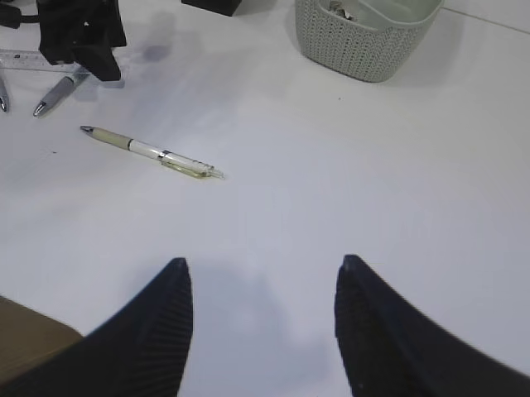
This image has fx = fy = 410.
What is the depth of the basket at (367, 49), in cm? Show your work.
True span ≈ 13.6 cm
Edges: (298, 40), (420, 40)
Span in the image = 420 - 298 = 122 px
Distance from the camera = focal length · true span / span in the image = 410 · 13.6 / 122 = 45.7 cm
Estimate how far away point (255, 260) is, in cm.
34.8
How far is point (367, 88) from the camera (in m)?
0.48
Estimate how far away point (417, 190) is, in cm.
40.3
